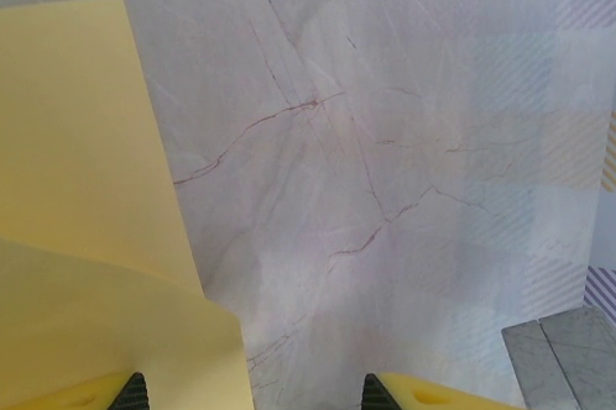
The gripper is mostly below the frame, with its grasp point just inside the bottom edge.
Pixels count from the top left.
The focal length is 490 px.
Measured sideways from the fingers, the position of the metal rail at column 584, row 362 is 7.4 cm to the right.
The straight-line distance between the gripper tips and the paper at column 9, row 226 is 5.4 cm.
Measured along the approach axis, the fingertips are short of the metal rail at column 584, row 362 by 1.4 cm.
